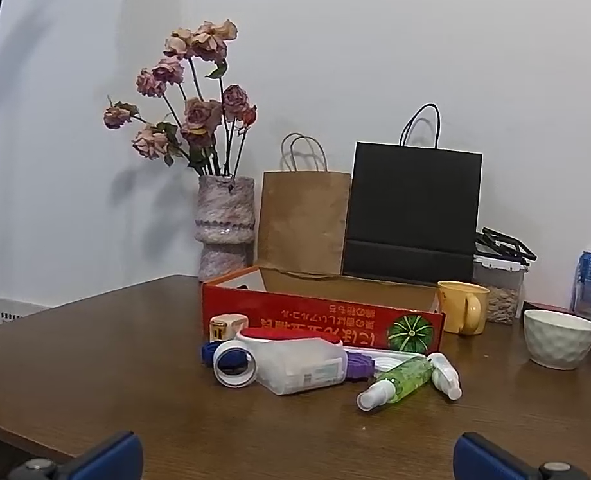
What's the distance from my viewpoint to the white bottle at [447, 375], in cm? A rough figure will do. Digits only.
49
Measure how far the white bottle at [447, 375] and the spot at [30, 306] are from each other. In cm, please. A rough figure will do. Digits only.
138
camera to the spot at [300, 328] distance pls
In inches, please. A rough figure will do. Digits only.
25
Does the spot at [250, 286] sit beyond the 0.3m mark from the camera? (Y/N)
Y
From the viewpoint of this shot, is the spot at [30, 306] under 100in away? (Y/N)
Y
